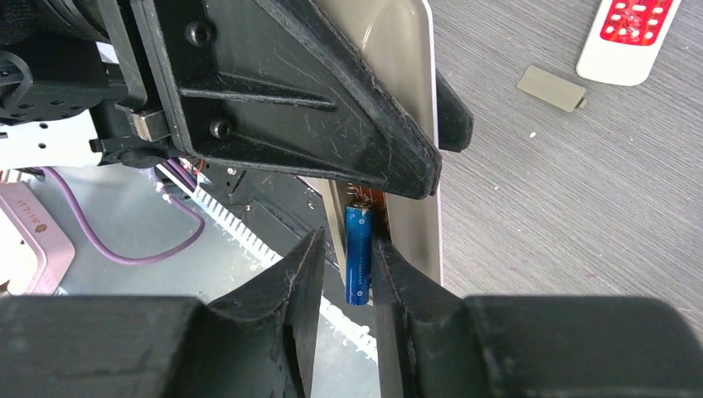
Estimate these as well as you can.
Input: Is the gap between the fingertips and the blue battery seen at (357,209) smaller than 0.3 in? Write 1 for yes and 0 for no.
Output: 0
